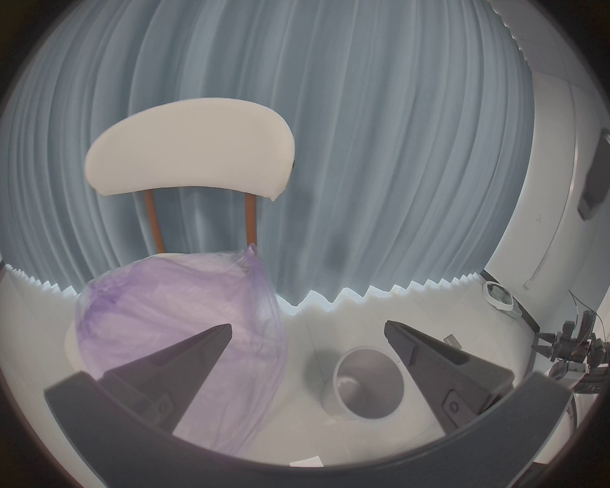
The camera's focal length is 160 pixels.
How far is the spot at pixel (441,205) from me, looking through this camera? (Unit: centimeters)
I'd say 68.3 cm.
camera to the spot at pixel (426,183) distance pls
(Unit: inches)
It's about 24.2 in away.
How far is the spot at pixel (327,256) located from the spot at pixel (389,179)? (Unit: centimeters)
That's roughly 42.5 cm.
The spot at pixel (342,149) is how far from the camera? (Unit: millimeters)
I'd say 477 mm.
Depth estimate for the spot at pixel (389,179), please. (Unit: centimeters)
60.7 cm.
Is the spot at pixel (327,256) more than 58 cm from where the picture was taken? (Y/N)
Y
